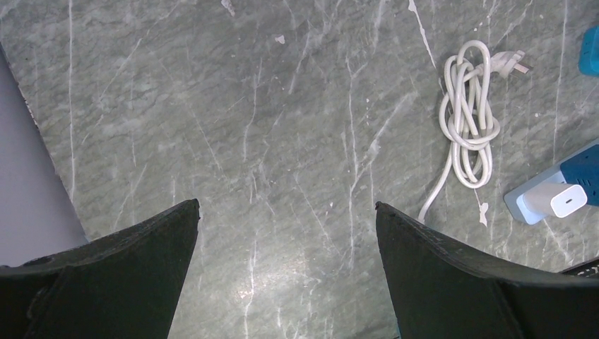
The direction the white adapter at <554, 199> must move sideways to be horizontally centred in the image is left.
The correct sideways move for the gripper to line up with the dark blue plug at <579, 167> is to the right.
